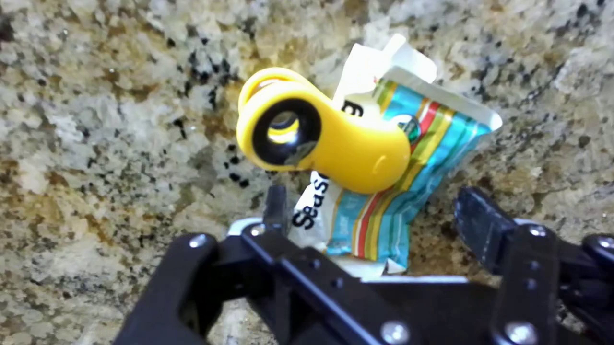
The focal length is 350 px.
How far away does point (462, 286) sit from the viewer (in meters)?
0.10

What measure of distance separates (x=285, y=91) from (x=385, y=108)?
0.05 m

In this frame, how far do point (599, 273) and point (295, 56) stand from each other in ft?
0.42

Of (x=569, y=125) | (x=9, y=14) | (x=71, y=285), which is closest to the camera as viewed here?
(x=9, y=14)

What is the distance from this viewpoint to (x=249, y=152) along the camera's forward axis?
121mm

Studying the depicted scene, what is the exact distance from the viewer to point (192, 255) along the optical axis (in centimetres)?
10.3

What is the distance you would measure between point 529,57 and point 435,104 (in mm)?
48

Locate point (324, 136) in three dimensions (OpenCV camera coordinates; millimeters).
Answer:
(5, -13, 128)

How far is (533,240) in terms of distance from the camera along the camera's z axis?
116 mm

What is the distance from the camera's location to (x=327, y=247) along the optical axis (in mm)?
158

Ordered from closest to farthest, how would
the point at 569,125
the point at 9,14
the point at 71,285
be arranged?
the point at 9,14
the point at 569,125
the point at 71,285

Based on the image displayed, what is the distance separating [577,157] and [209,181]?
17.5cm

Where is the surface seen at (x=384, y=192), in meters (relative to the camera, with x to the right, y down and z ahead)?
(0.034, 0.009, 0.157)

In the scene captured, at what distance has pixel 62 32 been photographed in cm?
14.0

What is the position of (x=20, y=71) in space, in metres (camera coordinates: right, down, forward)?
(-0.119, -0.042, 0.145)

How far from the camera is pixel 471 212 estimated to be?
149 millimetres

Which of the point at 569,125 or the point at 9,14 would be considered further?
the point at 569,125

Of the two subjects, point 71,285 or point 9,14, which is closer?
point 9,14

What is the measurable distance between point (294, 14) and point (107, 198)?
0.403 feet

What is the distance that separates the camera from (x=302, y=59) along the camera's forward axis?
0.15 metres

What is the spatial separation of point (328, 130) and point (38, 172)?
0.456ft

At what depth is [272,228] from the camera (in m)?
0.12

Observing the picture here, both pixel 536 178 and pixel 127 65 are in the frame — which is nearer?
pixel 127 65
